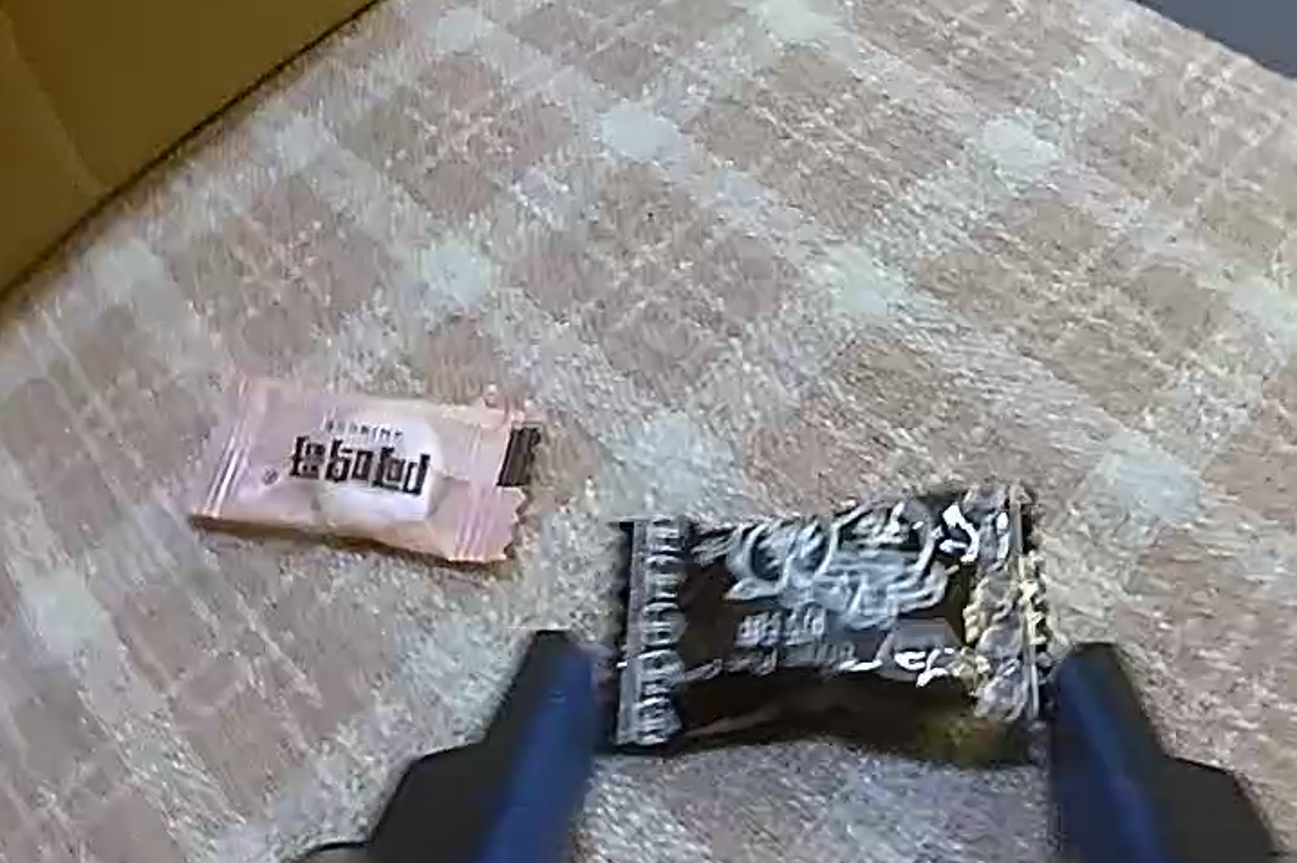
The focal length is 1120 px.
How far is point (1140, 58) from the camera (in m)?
0.191
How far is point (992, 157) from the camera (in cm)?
17.3
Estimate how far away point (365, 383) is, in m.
0.148
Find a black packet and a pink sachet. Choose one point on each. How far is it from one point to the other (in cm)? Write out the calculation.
Black packet: pixel (895, 625), depth ≈ 12.1 cm
Pink sachet: pixel (423, 477), depth ≈ 13.5 cm
Difference across the image ≈ 6.0 cm
Depth difference = 13.5 − 12.1 = 1.4 cm
Distance = √(difference across the image² + depth difference²) = √(6.0² + 1.4²) = 6.2 cm
